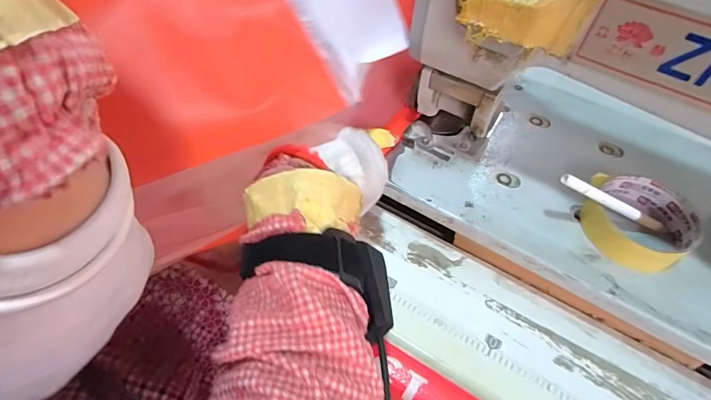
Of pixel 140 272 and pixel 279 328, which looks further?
pixel 279 328

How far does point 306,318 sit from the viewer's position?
7.59 inches

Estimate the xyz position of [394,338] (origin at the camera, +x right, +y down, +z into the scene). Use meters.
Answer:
(0.033, 0.118, 0.335)

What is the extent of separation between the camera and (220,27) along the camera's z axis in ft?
0.852

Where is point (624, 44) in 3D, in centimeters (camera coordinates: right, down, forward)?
(16.6, -9.6, 24.4)

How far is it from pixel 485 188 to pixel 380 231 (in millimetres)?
109

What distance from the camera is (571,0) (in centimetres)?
24.1

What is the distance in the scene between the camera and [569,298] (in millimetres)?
366

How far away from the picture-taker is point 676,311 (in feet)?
1.006

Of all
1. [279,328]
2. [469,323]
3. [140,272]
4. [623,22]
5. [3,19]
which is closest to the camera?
[3,19]

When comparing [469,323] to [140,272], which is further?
[469,323]

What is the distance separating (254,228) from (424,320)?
0.188 metres

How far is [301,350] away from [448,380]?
0.179 metres

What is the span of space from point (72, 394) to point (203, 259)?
15.5 centimetres

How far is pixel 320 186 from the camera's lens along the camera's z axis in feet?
0.801

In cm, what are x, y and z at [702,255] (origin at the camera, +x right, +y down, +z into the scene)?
(29.2, 4.7, 33.2)

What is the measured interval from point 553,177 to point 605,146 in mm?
85

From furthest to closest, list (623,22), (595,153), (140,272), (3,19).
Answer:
(595,153) → (623,22) → (140,272) → (3,19)

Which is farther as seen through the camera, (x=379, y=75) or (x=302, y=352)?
(x=379, y=75)

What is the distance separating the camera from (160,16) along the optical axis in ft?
0.833

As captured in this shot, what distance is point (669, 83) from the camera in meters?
0.244

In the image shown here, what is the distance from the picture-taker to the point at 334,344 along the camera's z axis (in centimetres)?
19.0

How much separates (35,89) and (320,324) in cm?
14.5
